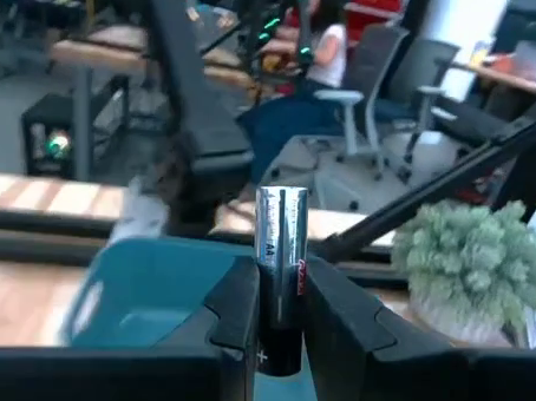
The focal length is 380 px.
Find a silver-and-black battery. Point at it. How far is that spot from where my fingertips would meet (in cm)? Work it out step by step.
Where the fingertips would meet: pixel (281, 276), depth ≈ 11.0 cm
Silver-and-black battery: pixel (280, 201), depth ≈ 9.8 cm
Forward = object depth − fingertip depth = 9.8 − 11.0 = -1.2 cm
Right of the fingertips ≈ -0.1 cm
Down from the fingertips ≈ -2.1 cm
Straight-line distance = √(forward² + right² + down²) = √((-1.2)² + (-0.1)² + (-2.1)²) = 2.4 cm
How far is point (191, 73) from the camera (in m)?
0.383
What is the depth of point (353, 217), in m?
0.620
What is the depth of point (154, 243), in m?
0.333
